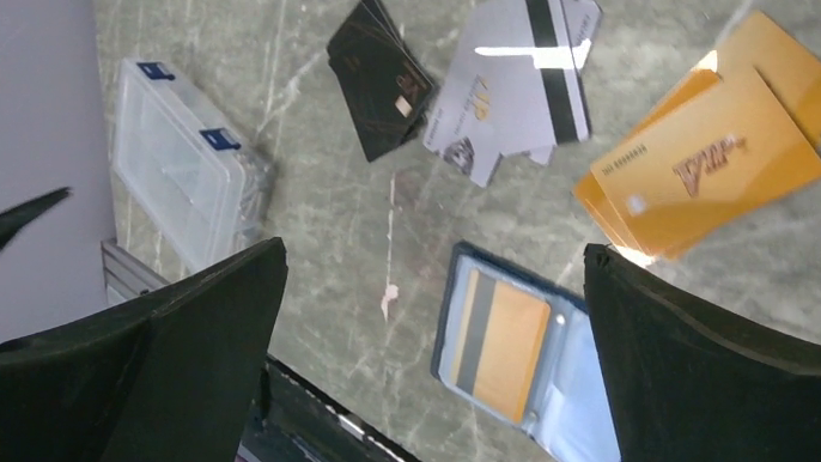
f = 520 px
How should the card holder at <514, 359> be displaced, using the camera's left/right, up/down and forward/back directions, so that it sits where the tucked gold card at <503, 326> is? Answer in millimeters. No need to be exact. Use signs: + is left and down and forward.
[+6, -20, +0]
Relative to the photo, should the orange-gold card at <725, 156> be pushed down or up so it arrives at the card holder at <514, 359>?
down
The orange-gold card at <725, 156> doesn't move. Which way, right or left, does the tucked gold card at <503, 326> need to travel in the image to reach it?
right
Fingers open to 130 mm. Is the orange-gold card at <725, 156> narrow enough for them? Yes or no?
yes
